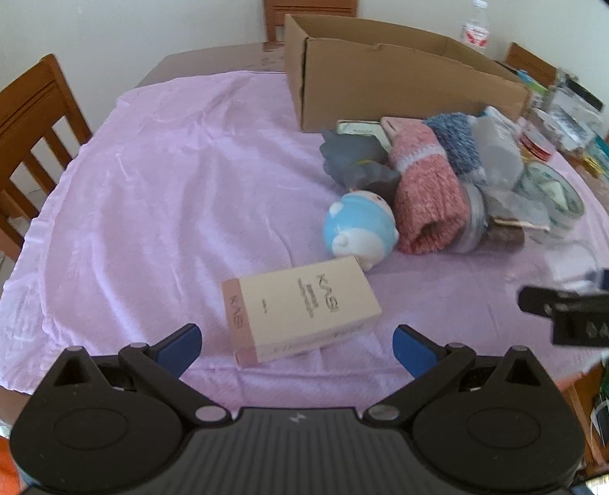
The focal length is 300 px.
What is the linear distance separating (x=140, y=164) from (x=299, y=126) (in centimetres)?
16.8

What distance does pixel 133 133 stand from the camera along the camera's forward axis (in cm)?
29.0

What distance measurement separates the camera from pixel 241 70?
1.444 feet

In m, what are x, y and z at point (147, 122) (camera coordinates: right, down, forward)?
(-0.195, -0.158, 0.307)

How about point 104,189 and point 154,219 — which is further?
point 104,189

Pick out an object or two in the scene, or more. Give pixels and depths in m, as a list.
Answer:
- creased pink cloth (162, 181): 0.235 m

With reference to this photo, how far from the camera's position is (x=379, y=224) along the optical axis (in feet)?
0.53

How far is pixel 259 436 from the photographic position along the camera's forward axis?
1.98 inches

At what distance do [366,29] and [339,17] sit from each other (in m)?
0.05

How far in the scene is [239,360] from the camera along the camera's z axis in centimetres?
13.2

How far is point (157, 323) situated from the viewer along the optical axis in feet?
0.51

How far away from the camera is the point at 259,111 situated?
32.0 centimetres

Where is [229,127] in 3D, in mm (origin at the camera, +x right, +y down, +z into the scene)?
(-80, -129, 290)

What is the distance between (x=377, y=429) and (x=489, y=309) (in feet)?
0.55

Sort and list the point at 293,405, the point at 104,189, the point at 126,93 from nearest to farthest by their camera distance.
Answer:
the point at 293,405 → the point at 104,189 → the point at 126,93

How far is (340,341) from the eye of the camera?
0.506 feet

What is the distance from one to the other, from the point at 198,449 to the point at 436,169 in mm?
187

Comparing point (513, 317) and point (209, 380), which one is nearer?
point (209, 380)
